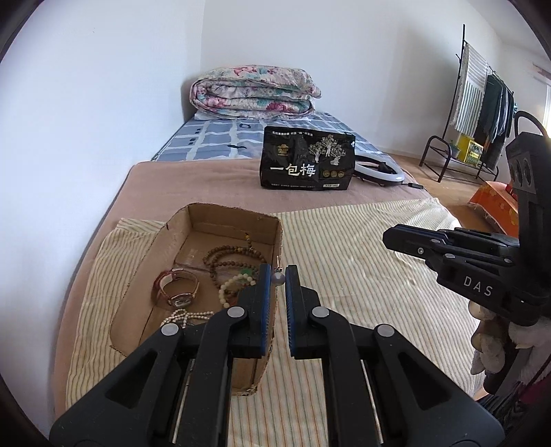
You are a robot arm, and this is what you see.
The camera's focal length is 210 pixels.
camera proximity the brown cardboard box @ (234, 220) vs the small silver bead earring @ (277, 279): small silver bead earring
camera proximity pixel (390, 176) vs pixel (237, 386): pixel (237, 386)
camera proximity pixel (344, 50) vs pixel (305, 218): pixel (305, 218)
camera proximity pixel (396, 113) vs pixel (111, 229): pixel (111, 229)
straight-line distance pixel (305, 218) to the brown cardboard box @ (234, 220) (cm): 15.8
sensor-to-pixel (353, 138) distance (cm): 49.1
